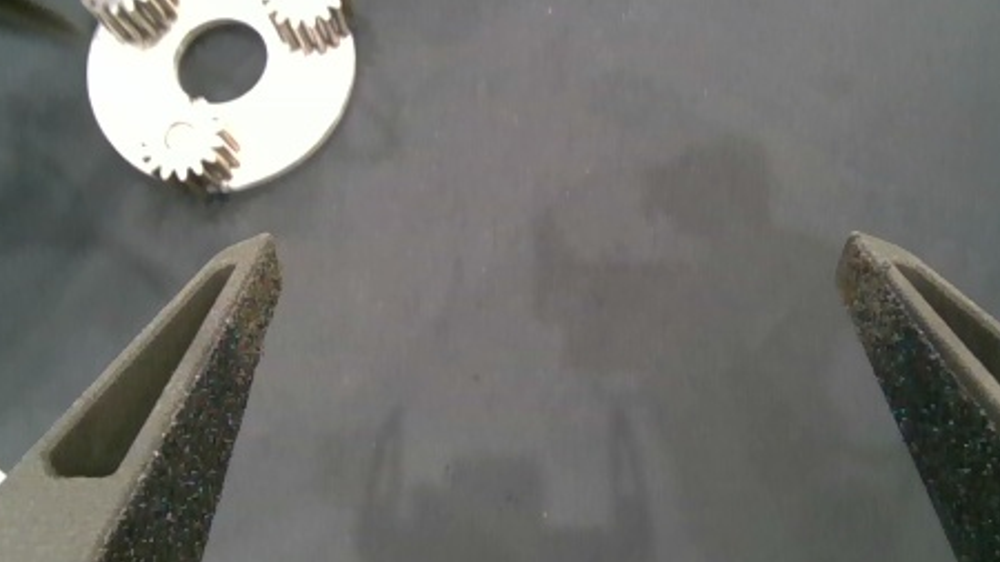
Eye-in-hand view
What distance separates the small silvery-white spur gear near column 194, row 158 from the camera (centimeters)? It's about 34.7 cm away.
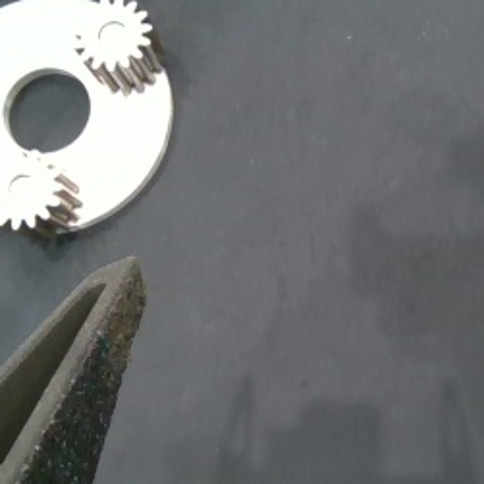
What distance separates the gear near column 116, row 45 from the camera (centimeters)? It's about 33.0 cm away.
